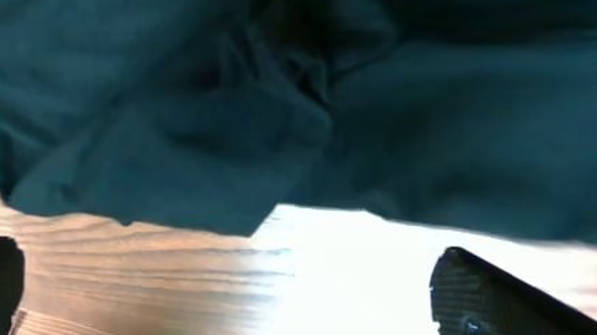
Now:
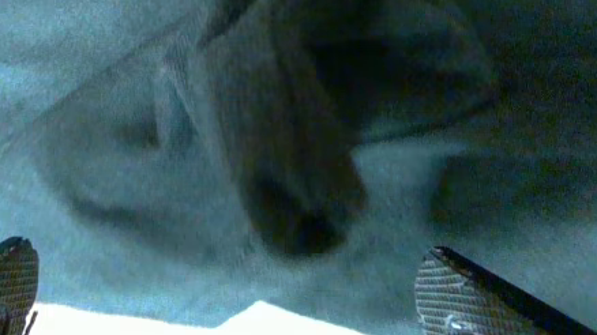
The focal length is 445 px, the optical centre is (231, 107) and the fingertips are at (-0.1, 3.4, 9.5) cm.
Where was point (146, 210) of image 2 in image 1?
[212, 131]
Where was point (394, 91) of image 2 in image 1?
[347, 45]
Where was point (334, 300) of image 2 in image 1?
[329, 187]
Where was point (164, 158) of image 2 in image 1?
[224, 93]
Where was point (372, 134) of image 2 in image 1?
[341, 68]
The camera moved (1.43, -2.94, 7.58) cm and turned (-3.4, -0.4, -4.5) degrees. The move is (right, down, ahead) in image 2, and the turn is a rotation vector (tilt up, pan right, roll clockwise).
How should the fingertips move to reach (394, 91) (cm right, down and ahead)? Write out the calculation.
Same point in image 1: (347, 45)
Lens distortion: small
Corrected for the turn = (347, 45) rotated by (3.4, 0.4, 4.5) degrees = (357, 27)
Parallax in y = 27 − 91 = -64 px
Pixels from centre = 27 − 107 = -80 px
Depth = (focal length × move down − pixels from centre × move ahead) / parallax = (445 × (-2.94) − (-80) × 7.58) / (-64) = (-1308.3 − (-606.4)) / (-64) = -701.9 / (-64) = 11.0 cm
Right of the camera = (x − centre x) × depth / focal length = (394 − 231) × 11.0 / 445 = 4.0 cm
Down from the camera = (y − centre y) × depth / focal length = (91 − 107) × 11.0 / 445 = -0.4 cm
Offset = (right, down, depth) − fingertips = (4.0, -0.4, 11.0) − (-0.1, 3.4, 9.5) = (4.1, -3.8, 1.5) cm
Is that point where the fingertips would close? no
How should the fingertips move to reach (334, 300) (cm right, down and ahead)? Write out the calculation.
Same point in image 1: (329, 187)
Lens distortion: small
Corrected for the turn = (329, 187) rotated by (3.4, 0.4, 4.5) degrees = (326, 168)
Parallax in y = 168 − 300 = -132 px
Pixels from centre = 168 − 107 = 61 px
Depth = (focal length × move down − pixels from centre × move ahead) / parallax = (445 × (-2.94) − 61 × 7.58) / (-132) = (-1308.3 − 462.38) / (-132) = -1770.68 / (-132) = 13.4 cm
Right of the camera = (x − centre x) × depth / focal length = (334 − 231) × 13.4 / 445 = 3.1 cm
Down from the camera = (y − centre y) × depth / focal length = (300 − 107) × 13.4 / 445 = 5.8 cm
Offset = (right, down, depth) − fingertips = (3.1, 5.8, 13.4) − (-0.1, 3.4, 9.5) = (3.2, 2.4, 3.9) cm
Is that point where the fingertips would close? no
